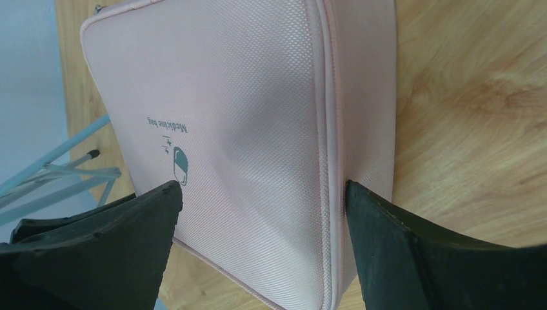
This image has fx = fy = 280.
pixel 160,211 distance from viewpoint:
0.120 m
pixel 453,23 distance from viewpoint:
0.155 m
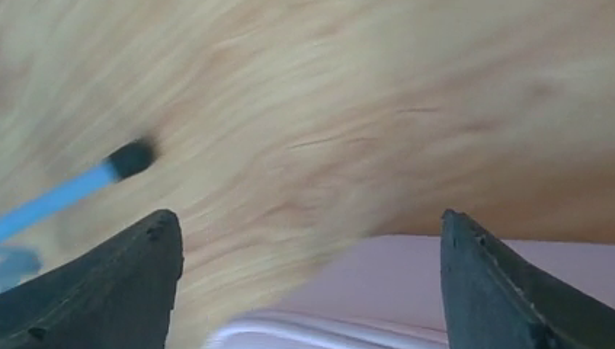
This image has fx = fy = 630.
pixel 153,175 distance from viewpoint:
0.403 m
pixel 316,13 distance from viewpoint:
0.280 m
